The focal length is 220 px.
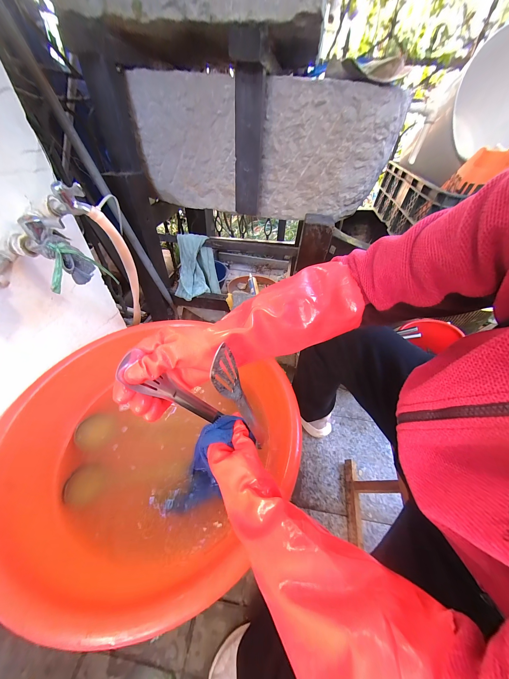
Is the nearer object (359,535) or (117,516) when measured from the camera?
(117,516)

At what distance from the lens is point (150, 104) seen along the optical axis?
24.46 inches

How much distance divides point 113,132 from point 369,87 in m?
0.695

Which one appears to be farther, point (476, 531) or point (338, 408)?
point (338, 408)

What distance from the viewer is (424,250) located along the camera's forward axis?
0.717 feet

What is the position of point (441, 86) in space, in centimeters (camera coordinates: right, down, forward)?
(108.2, -146.0, 128.2)

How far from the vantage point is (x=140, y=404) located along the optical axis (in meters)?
0.255

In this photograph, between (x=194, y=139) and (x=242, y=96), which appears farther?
(x=194, y=139)

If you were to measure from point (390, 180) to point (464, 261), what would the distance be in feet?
3.458

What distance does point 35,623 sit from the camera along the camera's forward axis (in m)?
0.265

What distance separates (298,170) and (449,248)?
0.631 m

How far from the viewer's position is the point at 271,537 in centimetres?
24.1

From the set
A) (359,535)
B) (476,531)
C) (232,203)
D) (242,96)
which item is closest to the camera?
(476,531)

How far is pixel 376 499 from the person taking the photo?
65.0cm

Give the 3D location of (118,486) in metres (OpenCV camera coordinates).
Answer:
(-0.293, 0.316, 0.479)

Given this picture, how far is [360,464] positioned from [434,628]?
612 mm

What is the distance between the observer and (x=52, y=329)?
1.728 feet

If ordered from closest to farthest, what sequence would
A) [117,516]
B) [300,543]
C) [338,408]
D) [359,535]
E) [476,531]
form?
[476,531] < [300,543] < [117,516] < [359,535] < [338,408]

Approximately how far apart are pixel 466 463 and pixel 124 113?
1.037 metres

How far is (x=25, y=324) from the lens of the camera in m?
0.470

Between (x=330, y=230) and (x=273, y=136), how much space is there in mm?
313

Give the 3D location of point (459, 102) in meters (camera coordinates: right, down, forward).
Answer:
(0.606, -0.701, 0.658)

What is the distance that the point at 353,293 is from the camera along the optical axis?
0.943 feet
